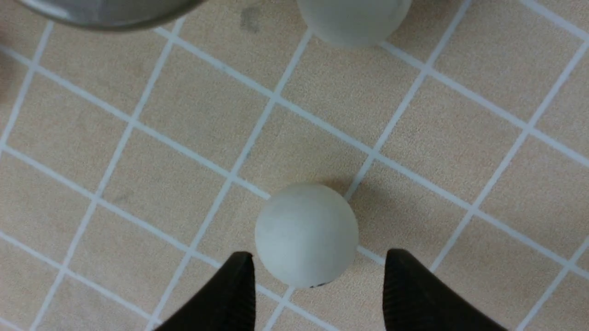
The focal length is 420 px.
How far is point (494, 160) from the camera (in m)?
0.172
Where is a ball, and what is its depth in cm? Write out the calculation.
Position in the image: (305, 224)
Opposite edges: (306, 183), (306, 287)
Span in pixels = 287 − 183 = 104 px
Physical span ≈ 3.9 cm
Distance from the camera = focal length × physical span ÷ span in pixels = 420 × 3.9 ÷ 104 = 15.8 cm
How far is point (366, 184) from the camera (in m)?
0.178
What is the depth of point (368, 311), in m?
0.189
